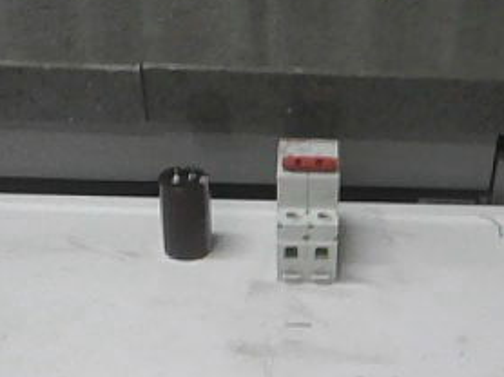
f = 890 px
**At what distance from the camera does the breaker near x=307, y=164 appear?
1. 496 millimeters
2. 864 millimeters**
1

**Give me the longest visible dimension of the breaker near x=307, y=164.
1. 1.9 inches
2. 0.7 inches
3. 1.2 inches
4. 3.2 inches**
4

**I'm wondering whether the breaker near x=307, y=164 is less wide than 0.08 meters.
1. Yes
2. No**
1

